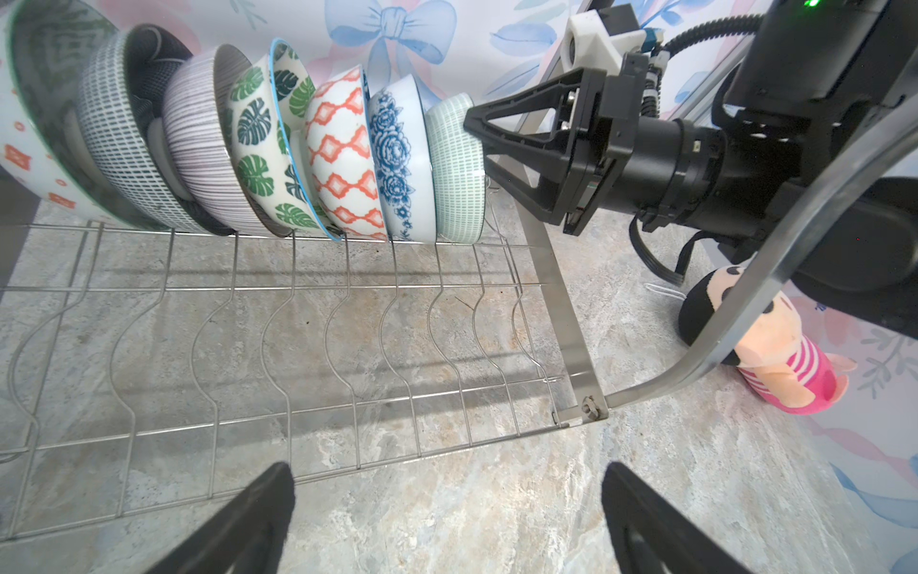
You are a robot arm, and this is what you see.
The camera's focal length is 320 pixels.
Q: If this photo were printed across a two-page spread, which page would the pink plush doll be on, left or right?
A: Right
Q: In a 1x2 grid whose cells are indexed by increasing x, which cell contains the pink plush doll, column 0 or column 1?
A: Column 1
